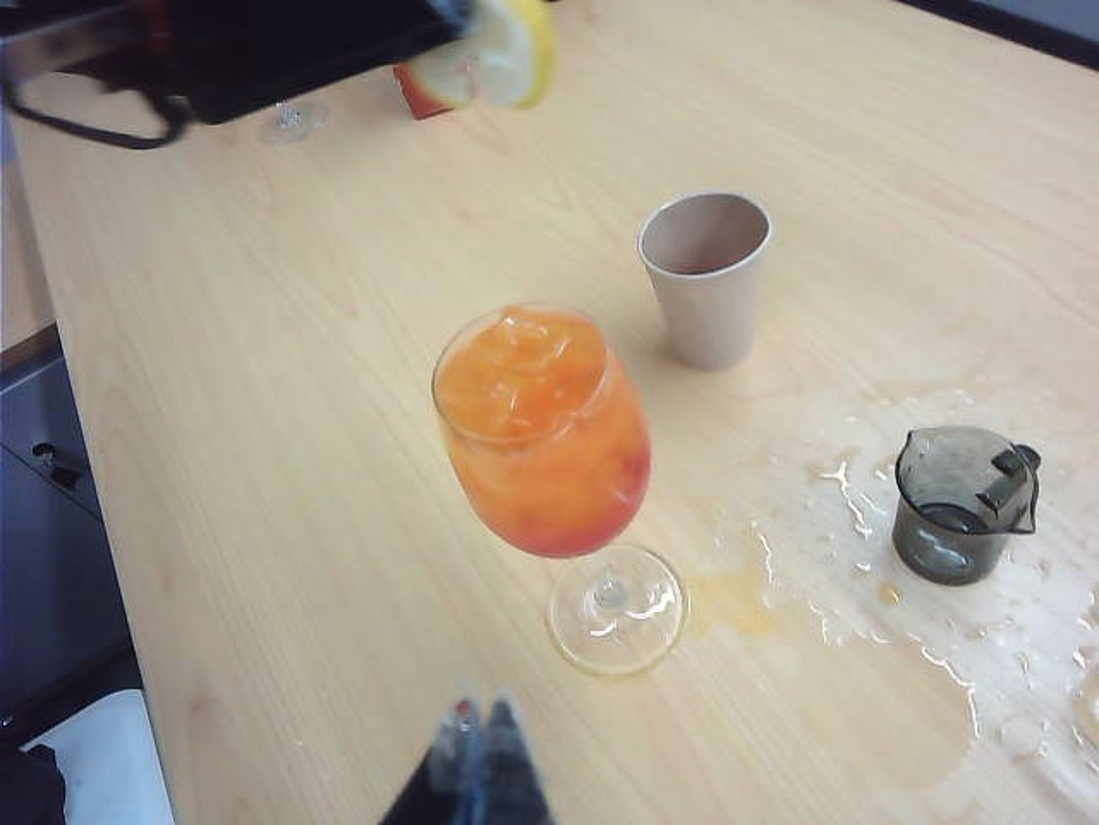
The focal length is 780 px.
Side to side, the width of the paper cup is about 6.8cm.
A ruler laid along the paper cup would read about 10.5cm.
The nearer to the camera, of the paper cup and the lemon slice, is the lemon slice.
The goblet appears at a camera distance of 25.4cm.
